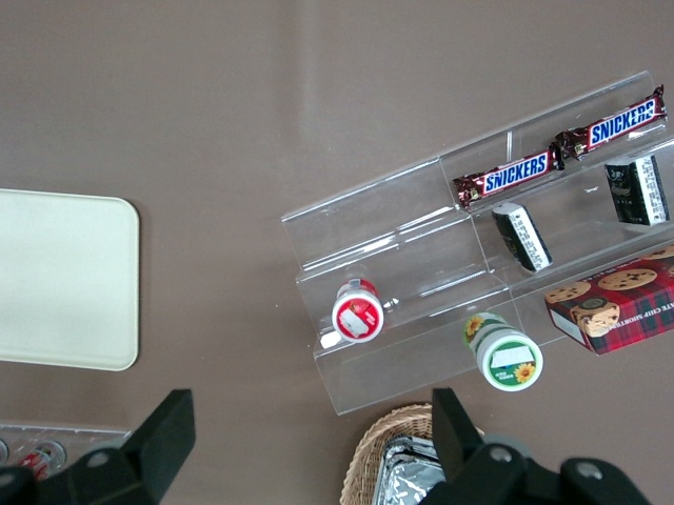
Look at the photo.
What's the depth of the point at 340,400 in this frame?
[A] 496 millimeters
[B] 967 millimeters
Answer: [A]
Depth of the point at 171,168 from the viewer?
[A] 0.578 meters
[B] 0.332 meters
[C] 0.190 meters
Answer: [A]
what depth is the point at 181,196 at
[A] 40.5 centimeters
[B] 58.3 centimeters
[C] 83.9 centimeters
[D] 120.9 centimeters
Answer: [B]
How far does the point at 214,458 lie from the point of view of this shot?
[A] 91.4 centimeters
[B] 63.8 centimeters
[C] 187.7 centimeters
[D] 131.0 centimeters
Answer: [B]
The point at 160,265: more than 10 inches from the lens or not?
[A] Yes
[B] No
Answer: [A]
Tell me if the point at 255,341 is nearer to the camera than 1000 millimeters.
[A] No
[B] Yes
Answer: [B]
